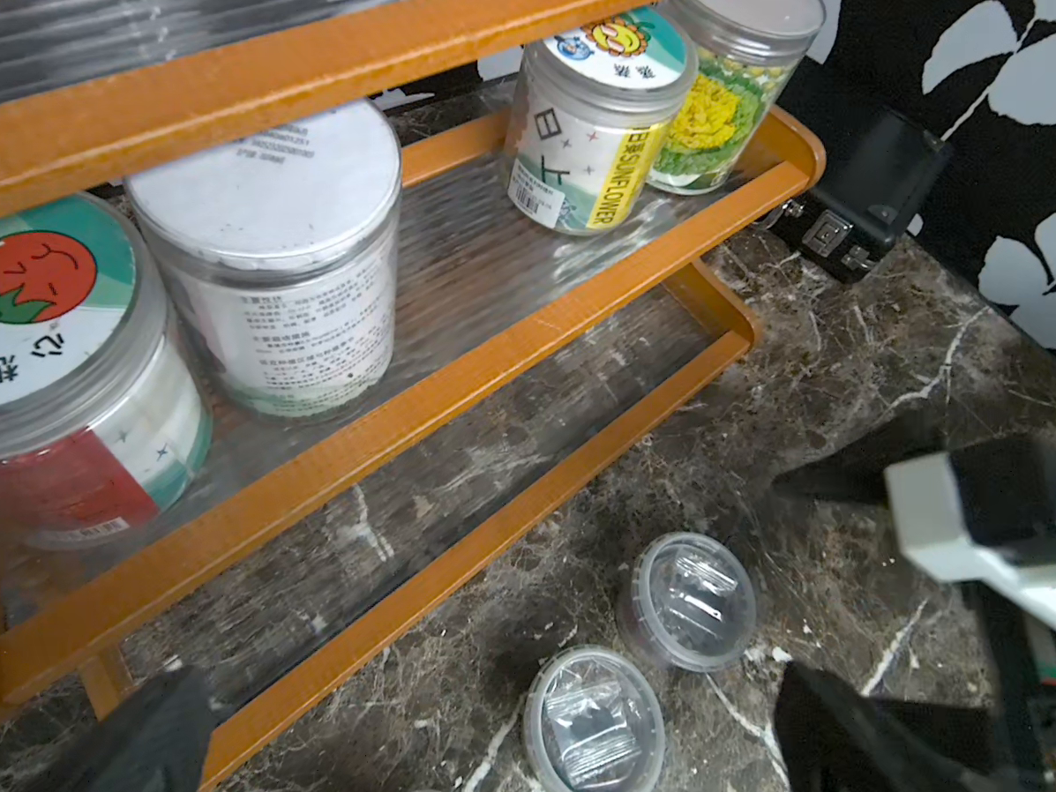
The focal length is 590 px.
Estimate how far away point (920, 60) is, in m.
0.636
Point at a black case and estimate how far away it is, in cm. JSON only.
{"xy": [841, 223], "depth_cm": 54.3}
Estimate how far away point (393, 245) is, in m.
0.208
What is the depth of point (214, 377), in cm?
22.9
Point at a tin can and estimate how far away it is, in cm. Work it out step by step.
Pixel: (606, 79)
Edge pixels: (519, 79), (660, 147)
Size in pixels = sqrt((660 - 519)^2 + (147 - 79)^2) = 157 px
Physical size ≈ 7.5 cm
Depth = focal length * physical size / size in pixels = 590 * 7.5 / 157 = 28.2 cm
